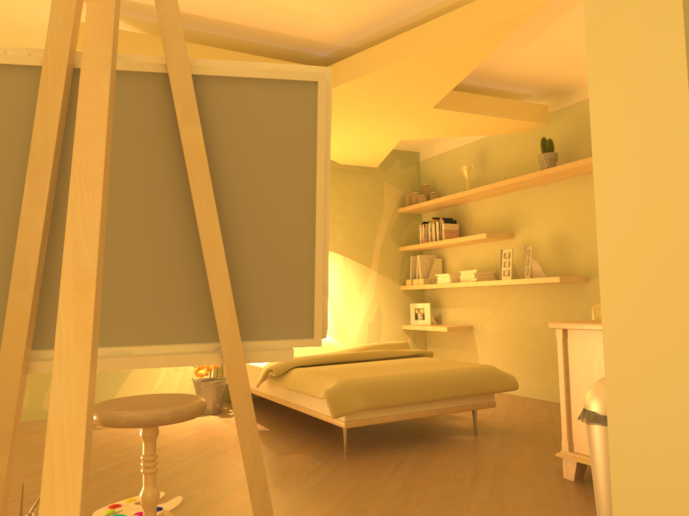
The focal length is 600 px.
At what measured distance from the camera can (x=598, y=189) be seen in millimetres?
1984

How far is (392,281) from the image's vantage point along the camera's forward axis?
240 inches

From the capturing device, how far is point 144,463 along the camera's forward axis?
1836 mm

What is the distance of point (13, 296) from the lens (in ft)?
4.34

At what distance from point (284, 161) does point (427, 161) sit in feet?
16.1

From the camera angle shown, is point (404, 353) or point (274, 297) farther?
point (404, 353)

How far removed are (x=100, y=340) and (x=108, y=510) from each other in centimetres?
135

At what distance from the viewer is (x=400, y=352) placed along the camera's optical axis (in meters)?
4.24

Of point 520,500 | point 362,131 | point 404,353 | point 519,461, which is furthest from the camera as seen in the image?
point 362,131

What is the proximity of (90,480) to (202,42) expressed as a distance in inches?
97.8

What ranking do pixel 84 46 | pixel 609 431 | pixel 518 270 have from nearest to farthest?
pixel 84 46 → pixel 609 431 → pixel 518 270

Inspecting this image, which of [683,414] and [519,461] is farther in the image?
[519,461]

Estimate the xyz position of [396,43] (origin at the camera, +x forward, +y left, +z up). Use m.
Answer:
(3.30, -0.29, 1.19)

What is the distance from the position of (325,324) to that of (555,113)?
3807 millimetres

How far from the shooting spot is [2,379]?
1334mm

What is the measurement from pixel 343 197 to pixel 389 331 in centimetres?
142

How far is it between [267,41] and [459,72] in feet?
3.79

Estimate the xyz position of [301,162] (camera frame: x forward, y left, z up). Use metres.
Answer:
(1.51, 0.11, 0.24)

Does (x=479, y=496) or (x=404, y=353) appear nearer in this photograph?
(x=479, y=496)

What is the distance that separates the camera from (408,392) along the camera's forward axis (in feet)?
10.8

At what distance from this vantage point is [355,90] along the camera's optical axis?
12.2 feet

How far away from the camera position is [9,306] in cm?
132

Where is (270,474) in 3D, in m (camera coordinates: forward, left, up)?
(2.94, 0.37, -1.07)
